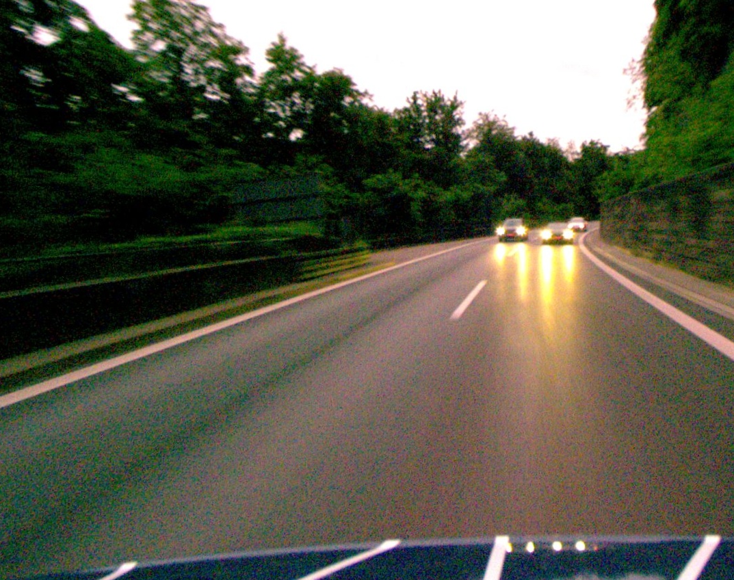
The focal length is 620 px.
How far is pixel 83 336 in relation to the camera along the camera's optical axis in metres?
9.21

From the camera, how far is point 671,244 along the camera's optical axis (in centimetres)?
1636

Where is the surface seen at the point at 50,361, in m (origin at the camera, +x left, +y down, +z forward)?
(3.63, 0.80, 8.58)

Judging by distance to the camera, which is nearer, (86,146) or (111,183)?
(111,183)

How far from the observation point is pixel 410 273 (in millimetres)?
20091

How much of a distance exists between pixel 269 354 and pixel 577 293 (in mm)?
7299

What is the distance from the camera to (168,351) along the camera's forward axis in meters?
9.30

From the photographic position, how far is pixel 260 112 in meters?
57.8

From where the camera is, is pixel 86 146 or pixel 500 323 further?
pixel 86 146

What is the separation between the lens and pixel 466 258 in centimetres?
2695

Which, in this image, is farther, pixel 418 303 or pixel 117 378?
pixel 418 303

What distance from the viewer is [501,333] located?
29.6ft

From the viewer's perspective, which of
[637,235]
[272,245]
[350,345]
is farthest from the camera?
[637,235]

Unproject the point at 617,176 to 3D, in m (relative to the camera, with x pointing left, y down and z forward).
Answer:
(-16.84, -7.59, 39.14)

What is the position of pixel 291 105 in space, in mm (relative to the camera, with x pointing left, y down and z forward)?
(7436, -19436, 66962)

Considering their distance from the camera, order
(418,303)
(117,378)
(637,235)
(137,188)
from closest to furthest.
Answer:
(117,378), (418,303), (637,235), (137,188)

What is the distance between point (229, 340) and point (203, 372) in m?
2.07

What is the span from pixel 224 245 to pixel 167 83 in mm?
45575

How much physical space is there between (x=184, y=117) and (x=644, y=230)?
4128cm

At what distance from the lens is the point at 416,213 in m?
56.3

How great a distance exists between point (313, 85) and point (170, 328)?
6016 centimetres

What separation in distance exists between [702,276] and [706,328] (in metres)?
5.43

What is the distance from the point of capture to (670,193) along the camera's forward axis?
1653cm
